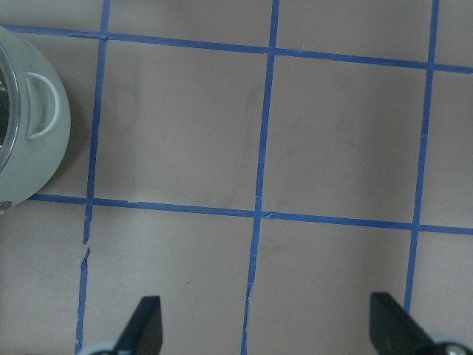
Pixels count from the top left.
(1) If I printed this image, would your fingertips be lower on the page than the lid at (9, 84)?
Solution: yes
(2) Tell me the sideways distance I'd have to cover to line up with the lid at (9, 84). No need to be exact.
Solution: 10 inches to the left
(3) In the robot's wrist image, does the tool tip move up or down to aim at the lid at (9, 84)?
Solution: up
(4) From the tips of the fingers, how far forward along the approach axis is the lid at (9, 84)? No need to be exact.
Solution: 9 inches
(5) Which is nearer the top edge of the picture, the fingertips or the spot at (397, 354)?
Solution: the fingertips
